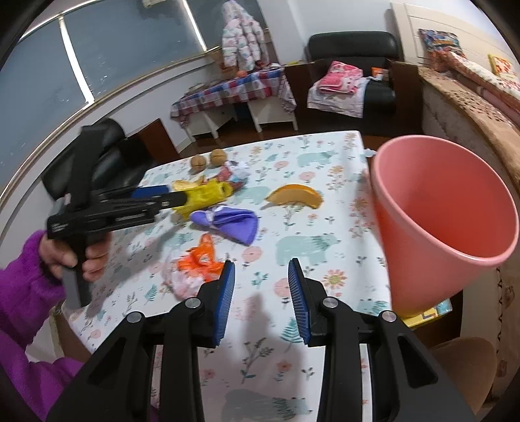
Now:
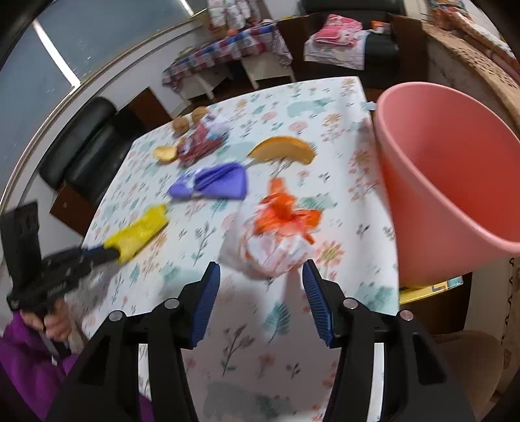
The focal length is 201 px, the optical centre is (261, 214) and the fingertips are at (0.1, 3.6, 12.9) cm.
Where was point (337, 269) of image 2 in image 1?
[342, 290]
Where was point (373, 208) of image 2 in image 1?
[369, 243]
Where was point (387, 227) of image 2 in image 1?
[380, 257]
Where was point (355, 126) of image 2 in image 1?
[355, 177]
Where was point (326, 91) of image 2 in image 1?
[331, 144]
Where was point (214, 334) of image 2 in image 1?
[235, 346]
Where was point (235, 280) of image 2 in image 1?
[254, 300]
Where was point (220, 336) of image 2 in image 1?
[241, 348]
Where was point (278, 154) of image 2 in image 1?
[291, 199]
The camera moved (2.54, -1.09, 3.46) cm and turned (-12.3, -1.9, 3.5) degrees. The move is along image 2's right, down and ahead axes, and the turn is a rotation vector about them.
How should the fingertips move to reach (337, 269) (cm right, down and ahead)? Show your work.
Same point in image 1: (342, 290)
Lens distortion: too large to triangulate
Depth by eye: about 12.9 cm
Right of the camera: about 5.3 cm
Down from the camera: about 3.9 cm
From the fingertips = (right, down, depth) - fingertips = (5.3, 3.9, 12.9) - (0.1, 3.6, 12.9) = (5.2, 0.3, 0.0) cm
Between the fingers? no
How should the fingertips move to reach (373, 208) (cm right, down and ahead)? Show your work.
Same point in image 1: (369, 243)
Lens distortion: too large to triangulate
Depth by eye: about 13.5 cm
Right of the camera: about 8.5 cm
Down from the camera: about -0.4 cm
From the fingertips = (right, down, depth) - fingertips = (8.5, -0.4, 13.5) - (0.1, 3.6, 12.9) = (8.4, -4.0, 0.6) cm
Between the fingers? no
